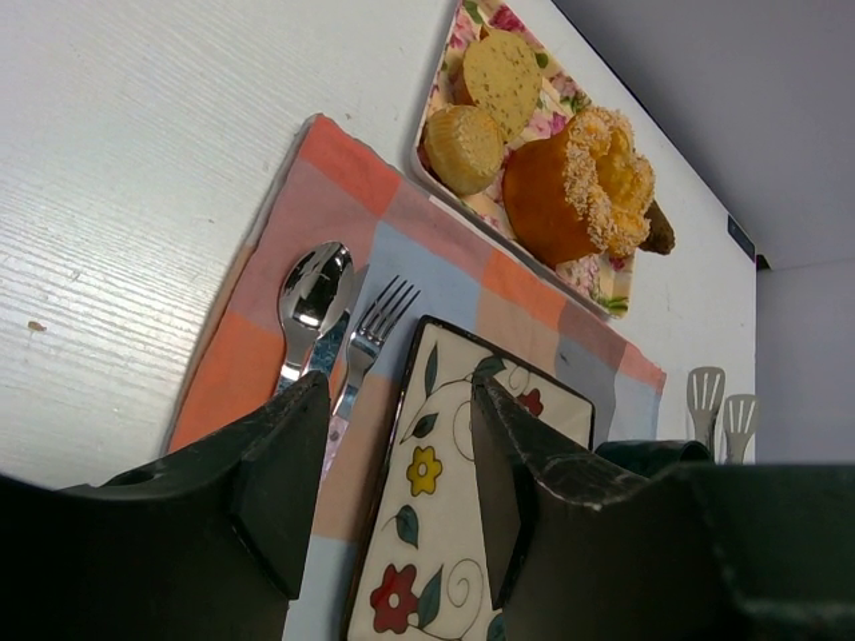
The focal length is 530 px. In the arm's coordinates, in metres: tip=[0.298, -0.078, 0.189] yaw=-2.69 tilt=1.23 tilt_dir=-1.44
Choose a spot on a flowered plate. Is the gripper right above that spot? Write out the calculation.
Flowered plate: pixel (420, 588)
Where the gripper would land: (200, 409)
Offset right in the picture ≈ 0.148 m
Offset up in the picture ≈ -0.110 m
Picture right, in the arm's axes = (cos(yaw), sin(yaw)) = (cos(-2.69), sin(-2.69)) = (-0.900, -0.436)
Picture up, in the arm's axes = (-sin(yaw), cos(yaw)) = (0.436, -0.900)
Move = offset right * picture right + offset up * picture up = 0.148 * (-0.900, -0.436) + (-0.110) * (0.436, -0.900) = (-0.181, 0.034) m
New position = tip + move = (0.298, -0.078) + (-0.181, 0.034) = (0.117, -0.044) m
Distance to move = sqrt((-0.181)^2 + 0.034^2) = 0.184 m
Lined up (within 0.02 m)? 0.184 >= 0.02, so no
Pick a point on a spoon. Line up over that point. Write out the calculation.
Spoon: pixel (318, 283)
Where the gripper would land: (200, 409)
Offset right in the picture ≈ 0.055 m
Offset up in the picture ≈ 0.074 m
Picture right, in the arm's axes = (cos(yaw), sin(yaw)) = (cos(-2.69), sin(-2.69)) = (-0.900, -0.436)
Picture up, in the arm's axes = (-sin(yaw), cos(yaw)) = (0.436, -0.900)
Move = offset right * picture right + offset up * picture up = 0.055 * (-0.900, -0.436) + 0.074 * (0.436, -0.900) = (-0.017, -0.091) m
New position = tip + move = (0.298, -0.078) + (-0.017, -0.091) = (0.281, -0.169) m
Distance to move = sqrt((-0.017)^2 + (-0.091)^2) = 0.093 m
Lined up to begin with (within 0.02 m)? 0.093 >= 0.02, so no
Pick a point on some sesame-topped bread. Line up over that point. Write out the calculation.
Sesame-topped bread: pixel (500, 79)
Where the gripper would land: (200, 409)
Offset right in the picture ≈ 0.204 m
Offset up in the picture ≈ 0.276 m
Picture right, in the arm's axes = (cos(yaw), sin(yaw)) = (cos(-2.69), sin(-2.69)) = (-0.900, -0.436)
Picture up, in the arm's axes = (-sin(yaw), cos(yaw)) = (0.436, -0.900)
Move = offset right * picture right + offset up * picture up = 0.204 * (-0.900, -0.436) + 0.276 * (0.436, -0.900) = (-0.063, -0.337) m
New position = tip + move = (0.298, -0.078) + (-0.063, -0.337) = (0.235, -0.415) m
Distance to move = sqrt((-0.063)^2 + (-0.337)^2) = 0.343 m
Lined up to begin with (within 0.02 m)? 0.343 >= 0.02, so no
